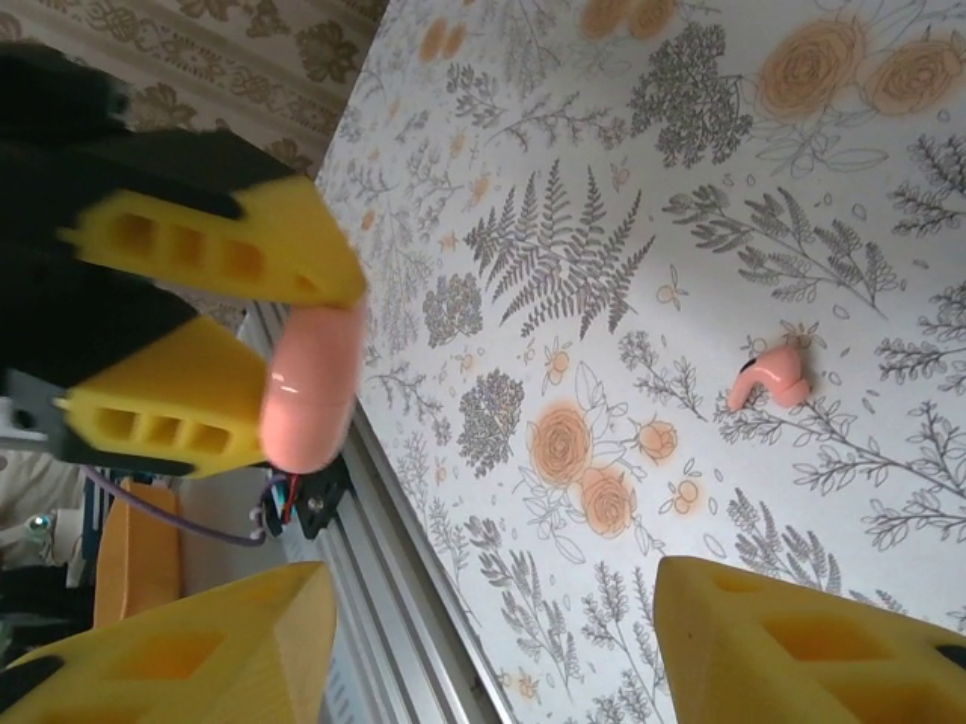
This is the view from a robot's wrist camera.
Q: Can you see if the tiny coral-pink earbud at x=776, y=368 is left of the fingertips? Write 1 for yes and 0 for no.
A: 0
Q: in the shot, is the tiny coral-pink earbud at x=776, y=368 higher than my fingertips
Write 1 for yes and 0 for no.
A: 1
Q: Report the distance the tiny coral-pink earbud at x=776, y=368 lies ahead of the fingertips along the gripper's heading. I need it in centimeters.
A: 11.6
